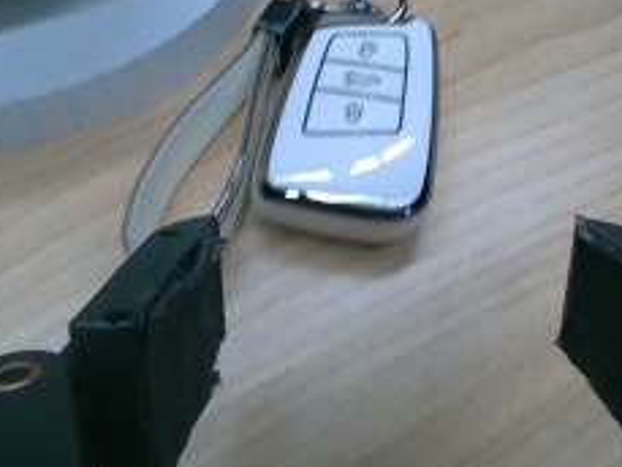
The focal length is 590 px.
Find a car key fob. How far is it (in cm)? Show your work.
Position in the image: (346, 169)
Edges: (284, 98), (437, 136)
Size in pixels = √((437 - 284)² + (136 - 98)²) = 158 px
True size ≈ 3.7 cm
Depth = focal length · true size / size in pixels = 590 · 3.7 / 158 = 13.8 cm
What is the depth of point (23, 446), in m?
0.056
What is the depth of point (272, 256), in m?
0.140
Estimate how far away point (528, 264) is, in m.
0.141
